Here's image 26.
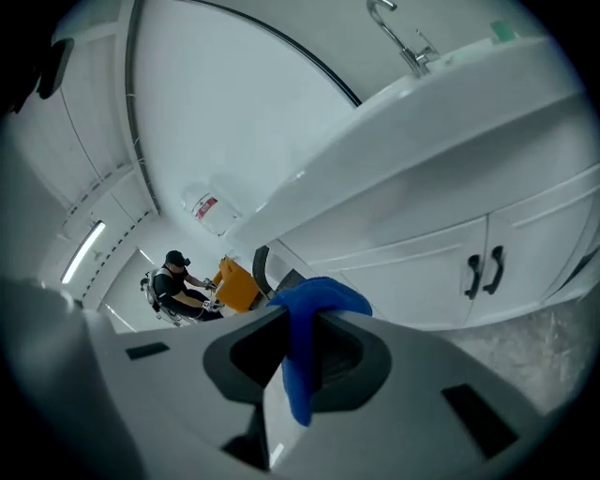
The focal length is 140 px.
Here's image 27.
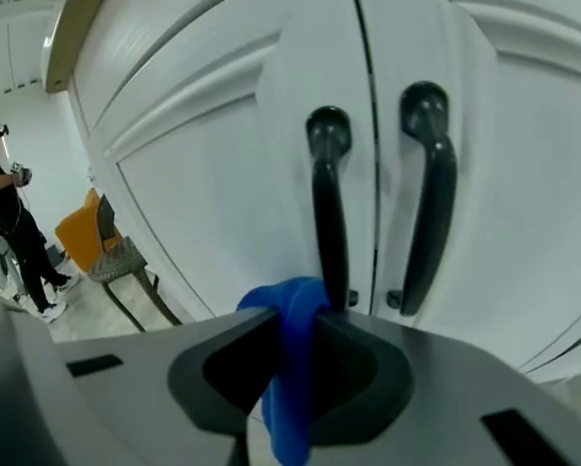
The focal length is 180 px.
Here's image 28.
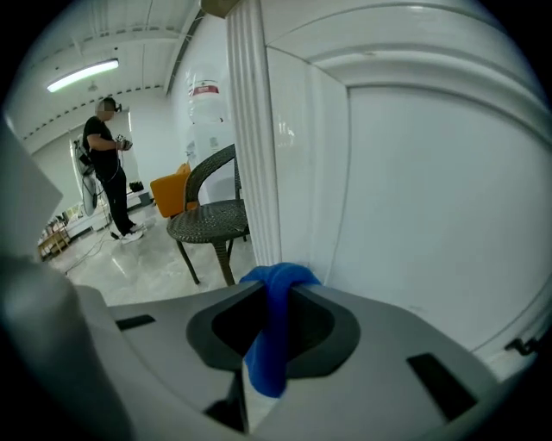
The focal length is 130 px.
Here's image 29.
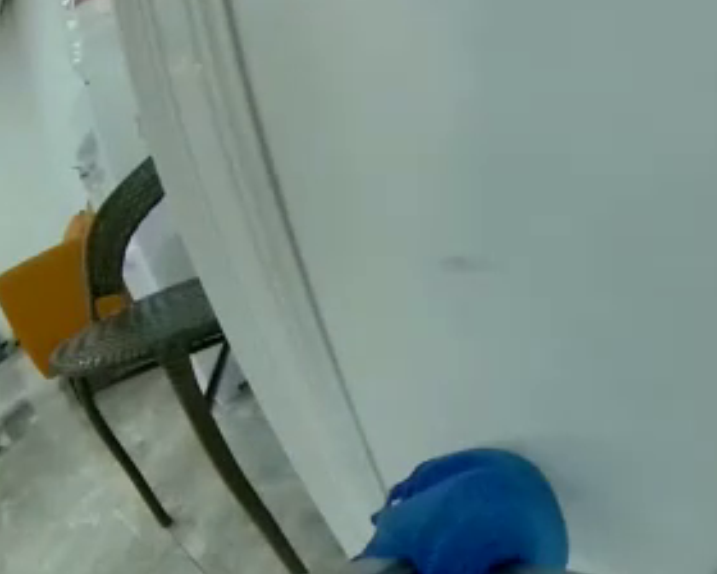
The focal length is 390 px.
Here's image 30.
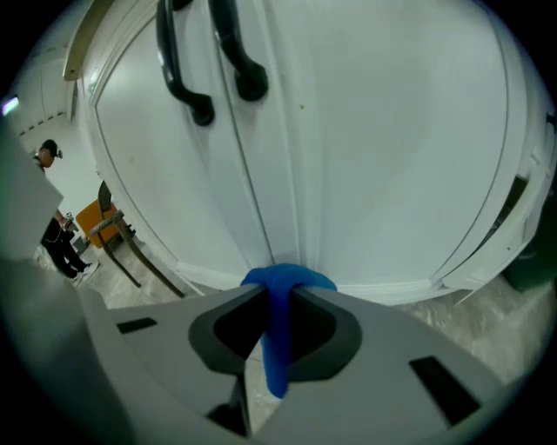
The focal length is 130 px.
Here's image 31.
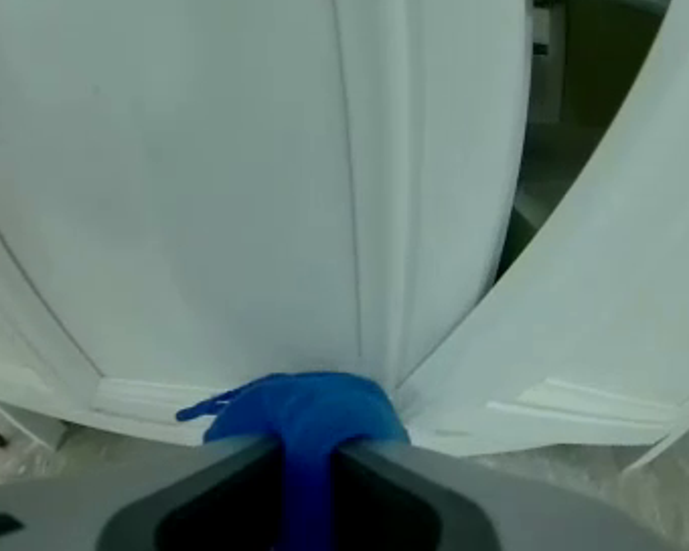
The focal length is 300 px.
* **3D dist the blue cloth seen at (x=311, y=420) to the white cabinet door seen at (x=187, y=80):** 11.9 centimetres
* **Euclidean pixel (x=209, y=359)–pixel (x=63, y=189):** 11.3 centimetres
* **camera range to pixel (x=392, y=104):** 7.9 centimetres
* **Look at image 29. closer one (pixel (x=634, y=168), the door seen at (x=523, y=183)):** pixel (x=634, y=168)
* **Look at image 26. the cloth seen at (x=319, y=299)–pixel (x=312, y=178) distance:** 9.9 centimetres
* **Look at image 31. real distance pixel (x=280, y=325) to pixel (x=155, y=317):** 6.8 centimetres
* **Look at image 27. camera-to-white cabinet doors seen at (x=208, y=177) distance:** 11.5 centimetres
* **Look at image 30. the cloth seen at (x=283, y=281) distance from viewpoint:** 10.2 centimetres
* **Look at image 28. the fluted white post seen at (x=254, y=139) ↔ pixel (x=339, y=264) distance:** 12.2 centimetres
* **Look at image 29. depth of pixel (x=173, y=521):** 65.5 centimetres
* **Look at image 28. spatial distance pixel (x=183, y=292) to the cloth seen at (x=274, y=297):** 74.5 centimetres
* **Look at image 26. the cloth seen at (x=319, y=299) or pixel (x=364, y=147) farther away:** the cloth seen at (x=319, y=299)
